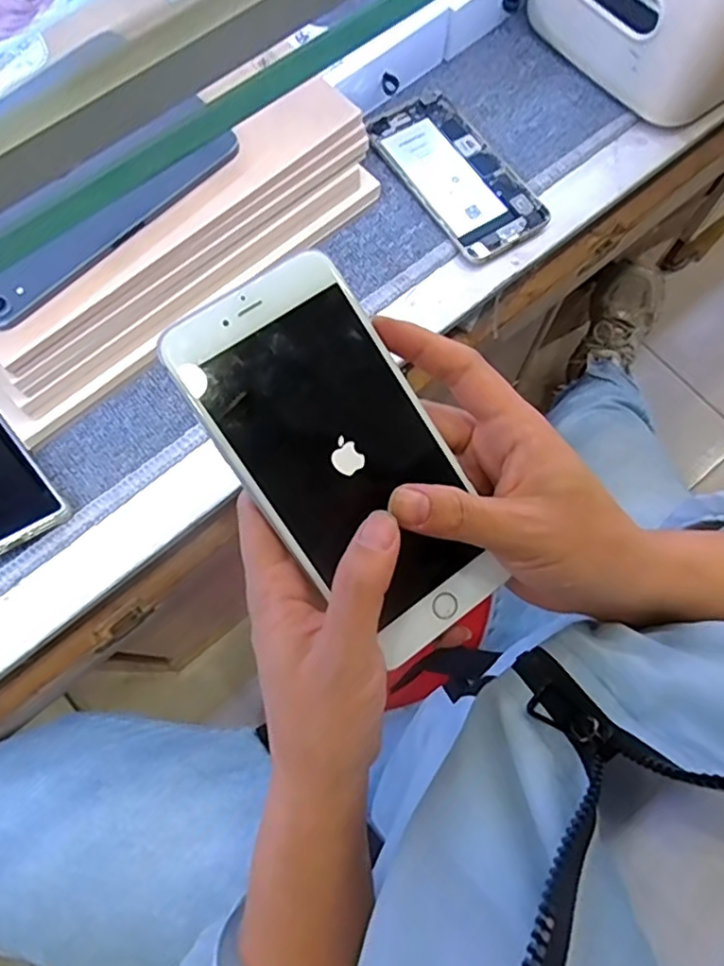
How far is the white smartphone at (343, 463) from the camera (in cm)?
23.6
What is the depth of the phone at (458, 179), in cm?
48.3
